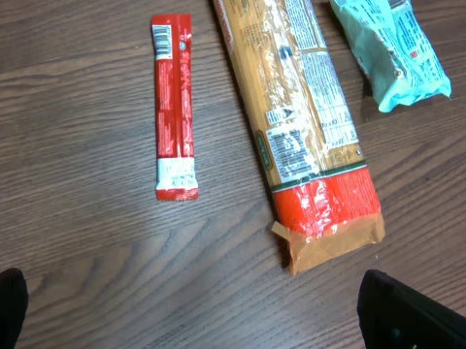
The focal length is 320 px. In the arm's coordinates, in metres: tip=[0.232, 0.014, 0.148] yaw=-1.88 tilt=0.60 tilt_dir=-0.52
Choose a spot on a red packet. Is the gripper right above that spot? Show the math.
Red packet: pixel (178, 185)
Going straight down, the gripper lands at: (158, 242)
Offset right in the image ≈ 0.014 m
Offset up in the image ≈ 0.044 m
Image right, in the arm's axes = (cos(yaw), sin(yaw)) = (cos(-1.88), sin(-1.88)) = (-0.304, -0.953)
Image up, in the arm's axes = (-sin(yaw), cos(yaw)) = (0.953, -0.304)
Move = offset right * image right + offset up * image up = 0.014 * (-0.304, -0.953) + 0.044 * (0.953, -0.304) = (0.038, -0.027) m
Target = tip + move = (0.232, 0.014) + (0.038, -0.027) = (0.270, -0.013) m
Length of the move = sqrt(0.038^2 + (-0.027)^2) = 0.047 m
Lined up (within 0.02 m)? 0.047 >= 0.02, so no
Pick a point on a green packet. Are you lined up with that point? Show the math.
Green packet: pixel (393, 51)
Going straight down, the gripper lands at: (158, 242)
Offset right in the image ≈ 0.193 m
Offset up in the image ≈ 0.161 m
Image right, in the arm's axes = (cos(yaw), sin(yaw)) = (cos(-1.88), sin(-1.88)) = (-0.304, -0.953)
Image up, in the arm's axes = (-sin(yaw), cos(yaw)) = (0.953, -0.304)
Move = offset right * image right + offset up * image up = 0.193 * (-0.304, -0.953) + 0.161 * (0.953, -0.304) = (0.095, -0.233) m
Target = tip + move = (0.232, 0.014) + (0.095, -0.233) = (0.327, -0.219) m
Length of the move = sqrt(0.095^2 + (-0.233)^2) = 0.252 m
Lined up (within 0.02 m)? 0.252 >= 0.02, so no
